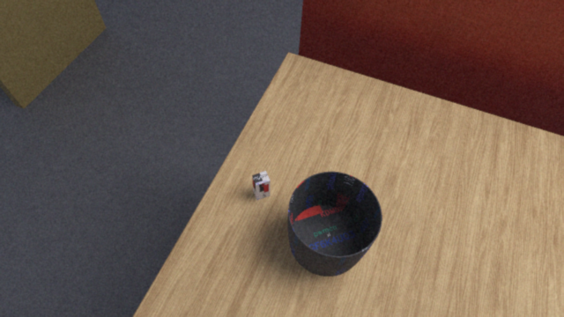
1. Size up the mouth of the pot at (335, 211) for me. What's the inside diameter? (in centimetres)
13.3
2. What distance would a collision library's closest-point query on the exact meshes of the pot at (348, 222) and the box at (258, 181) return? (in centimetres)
5.8
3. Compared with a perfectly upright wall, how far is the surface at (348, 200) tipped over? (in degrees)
4
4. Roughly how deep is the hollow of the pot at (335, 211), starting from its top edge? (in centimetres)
10.4
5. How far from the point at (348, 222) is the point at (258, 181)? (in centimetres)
16.9
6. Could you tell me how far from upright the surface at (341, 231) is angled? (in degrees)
90
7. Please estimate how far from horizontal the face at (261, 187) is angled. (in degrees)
89
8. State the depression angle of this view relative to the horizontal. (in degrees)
57
